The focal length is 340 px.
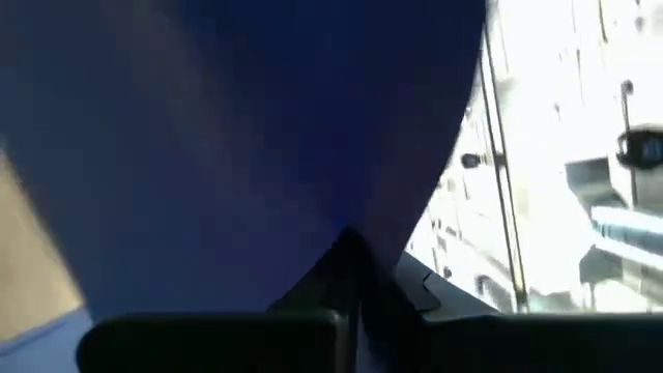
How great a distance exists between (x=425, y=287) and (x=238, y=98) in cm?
8.1

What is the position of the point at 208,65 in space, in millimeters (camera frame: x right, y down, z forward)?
(-40, -40, 109)

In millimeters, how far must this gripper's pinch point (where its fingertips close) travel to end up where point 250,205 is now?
42

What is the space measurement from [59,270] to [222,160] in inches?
11.21

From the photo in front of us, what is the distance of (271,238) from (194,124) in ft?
0.158

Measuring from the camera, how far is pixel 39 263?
281 millimetres

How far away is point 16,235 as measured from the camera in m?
0.266

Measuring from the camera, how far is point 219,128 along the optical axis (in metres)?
0.114

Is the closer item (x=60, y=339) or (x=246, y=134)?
(x=246, y=134)

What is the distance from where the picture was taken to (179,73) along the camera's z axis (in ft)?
0.367

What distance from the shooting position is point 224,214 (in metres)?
0.123

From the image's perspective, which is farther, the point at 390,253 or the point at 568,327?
the point at 390,253

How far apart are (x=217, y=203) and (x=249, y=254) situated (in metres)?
0.022

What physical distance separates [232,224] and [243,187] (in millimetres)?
16

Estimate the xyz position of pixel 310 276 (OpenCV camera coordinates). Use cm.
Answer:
(-0.5, 1.9, 7.1)

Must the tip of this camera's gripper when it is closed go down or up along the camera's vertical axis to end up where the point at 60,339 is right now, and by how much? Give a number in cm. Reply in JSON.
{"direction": "down", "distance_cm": 11.1}

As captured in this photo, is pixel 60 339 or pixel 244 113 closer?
pixel 244 113

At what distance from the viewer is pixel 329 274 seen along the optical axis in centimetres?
7.2

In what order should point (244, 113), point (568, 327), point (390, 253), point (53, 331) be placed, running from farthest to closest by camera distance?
1. point (53, 331)
2. point (244, 113)
3. point (390, 253)
4. point (568, 327)

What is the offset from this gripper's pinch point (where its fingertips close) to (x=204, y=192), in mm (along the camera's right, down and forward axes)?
(-57, -17, 13)

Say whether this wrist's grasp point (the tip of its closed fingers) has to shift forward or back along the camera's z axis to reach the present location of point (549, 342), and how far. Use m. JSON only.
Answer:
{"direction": "back", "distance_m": 0.075}

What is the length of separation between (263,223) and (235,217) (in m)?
0.011

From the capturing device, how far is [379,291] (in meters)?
0.080

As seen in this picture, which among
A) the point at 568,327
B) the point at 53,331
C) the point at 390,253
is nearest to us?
the point at 568,327

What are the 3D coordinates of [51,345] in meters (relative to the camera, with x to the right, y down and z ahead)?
(-0.232, 0.130, 0.275)

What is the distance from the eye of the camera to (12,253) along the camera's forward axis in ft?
0.854

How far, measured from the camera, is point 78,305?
309mm
